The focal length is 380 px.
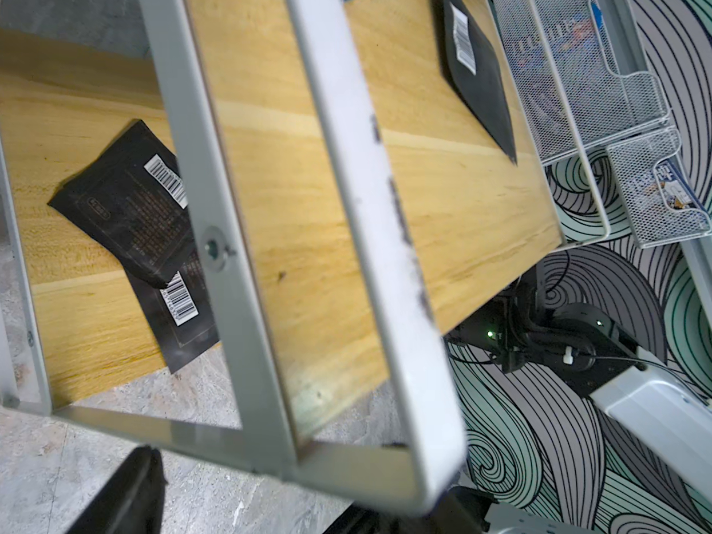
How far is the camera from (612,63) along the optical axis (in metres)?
0.632

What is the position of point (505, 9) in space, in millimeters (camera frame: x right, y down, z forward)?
(229, -389, 664)

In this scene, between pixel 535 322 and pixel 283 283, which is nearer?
pixel 283 283

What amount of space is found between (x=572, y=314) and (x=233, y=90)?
466 millimetres

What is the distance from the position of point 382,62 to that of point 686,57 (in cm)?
72.2

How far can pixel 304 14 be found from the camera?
0.050 metres

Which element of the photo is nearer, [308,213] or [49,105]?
[308,213]

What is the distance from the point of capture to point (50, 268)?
17.2 centimetres

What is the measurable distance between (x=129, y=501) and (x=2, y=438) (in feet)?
1.001

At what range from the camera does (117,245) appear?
198mm

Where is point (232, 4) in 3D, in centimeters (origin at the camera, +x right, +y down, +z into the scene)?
(-2.6, -5.1, 7.4)

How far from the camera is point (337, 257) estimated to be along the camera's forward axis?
0.283ft

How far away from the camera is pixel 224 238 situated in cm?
6.5

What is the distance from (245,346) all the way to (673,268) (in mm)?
789

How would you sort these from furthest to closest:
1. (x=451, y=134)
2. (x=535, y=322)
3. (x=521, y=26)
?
(x=521, y=26) → (x=535, y=322) → (x=451, y=134)

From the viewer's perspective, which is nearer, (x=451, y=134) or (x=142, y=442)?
(x=142, y=442)

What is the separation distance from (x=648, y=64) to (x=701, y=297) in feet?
1.042

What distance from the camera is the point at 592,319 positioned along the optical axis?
455mm

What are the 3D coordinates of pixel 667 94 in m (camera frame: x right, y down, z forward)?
(0.442, -0.242, 0.667)

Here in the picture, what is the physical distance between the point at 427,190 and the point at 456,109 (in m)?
0.065

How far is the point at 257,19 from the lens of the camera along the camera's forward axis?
0.262 ft

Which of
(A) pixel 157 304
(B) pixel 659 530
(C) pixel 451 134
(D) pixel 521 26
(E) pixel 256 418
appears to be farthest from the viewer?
(B) pixel 659 530

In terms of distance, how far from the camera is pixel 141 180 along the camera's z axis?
0.707ft
